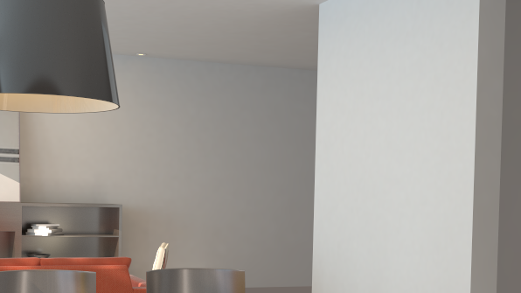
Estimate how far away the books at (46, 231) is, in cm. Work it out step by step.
Edge pixels: (26, 231), (61, 231)
Physical size ~ 43.1 cm
Size in the image = 61 - 26 = 35 px
Focal length ~ 780 px
Distance = focal length * physical size / size in the image = 780 * 43.1 / 35 = 960.5 cm
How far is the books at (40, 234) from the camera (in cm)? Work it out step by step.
Edge pixels: (25, 232), (62, 233)
Physical size ~ 46.3 cm
Size in the image = sqrt((62 - 25)**2 + (233 - 232)**2) = 37 px
Distance = focal length * physical size / size in the image = 780 * 46.3 / 37 = 976.1 cm
